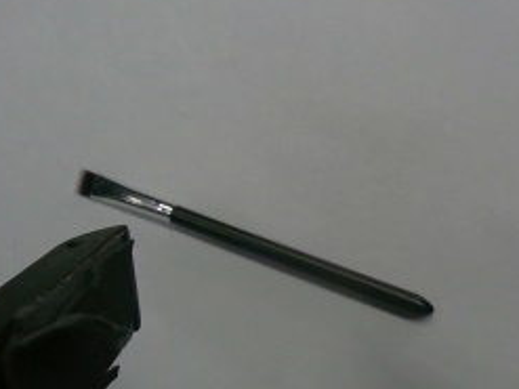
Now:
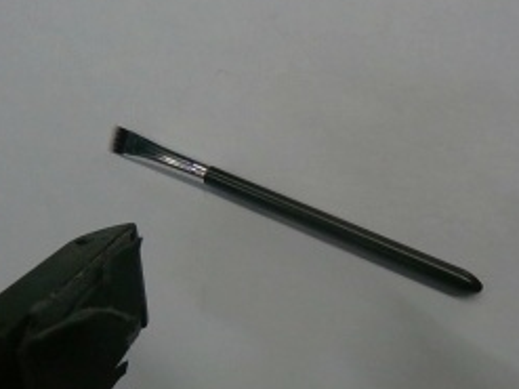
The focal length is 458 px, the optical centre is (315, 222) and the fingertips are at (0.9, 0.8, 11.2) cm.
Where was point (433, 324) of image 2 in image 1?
[391, 347]
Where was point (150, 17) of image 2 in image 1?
[114, 66]
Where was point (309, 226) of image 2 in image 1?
[273, 259]
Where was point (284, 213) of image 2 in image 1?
[249, 248]
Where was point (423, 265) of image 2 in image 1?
[379, 292]
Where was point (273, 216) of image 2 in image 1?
[239, 251]
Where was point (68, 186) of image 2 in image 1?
[33, 228]
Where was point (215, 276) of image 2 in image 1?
[183, 311]
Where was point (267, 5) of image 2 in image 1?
[227, 53]
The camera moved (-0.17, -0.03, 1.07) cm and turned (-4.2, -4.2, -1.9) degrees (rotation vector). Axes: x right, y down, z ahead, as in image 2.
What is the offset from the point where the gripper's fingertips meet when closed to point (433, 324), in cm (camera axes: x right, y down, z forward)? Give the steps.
Match in image 1: (391, 347)
Lens distortion: small, but the parallax is too slight for a reliable depth
Depth by eye ≈ 14.5 cm
Right of the camera = (x − centre x) × depth ÷ focal length = (433 − 315) × 14.5 ÷ 458 = 3.7 cm
Down from the camera = (y − centre y) × depth ÷ focal length = (324 − 222) × 14.5 ÷ 458 = 3.2 cm
From the fingertips = (right, down, depth) − fingertips = (3.7, 3.2, 14.5) − (0.9, 0.8, 11.2) = (2.8, 2.4, 3.3) cm
Between the fingers? no
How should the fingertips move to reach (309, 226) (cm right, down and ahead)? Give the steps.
Match in image 1: (273, 259)
Lens distortion: small
Corrected for the turn = (273, 259) rotated by (4.2, 4.2, 1.9) degrees = (306, 224)
Disparity in x = 306 − 309 = -3 px, too small to triangulate
Depth by eye ≈ 16.4 cm
Right of the camera = (x − centre x) × depth ÷ focal length = (309 − 315) × 16.4 ÷ 458 = -0.2 cm
Down from the camera = (y − centre y) × depth ÷ focal length = (226 − 222) × 16.4 ÷ 458 = 0.1 cm
From the fingertips = (right, down, depth) − fingertips = (-0.2, 0.1, 16.4) − (0.9, 0.8, 11.2) = (-1.1, -0.7, 5.2) cm
Between the fingers? no
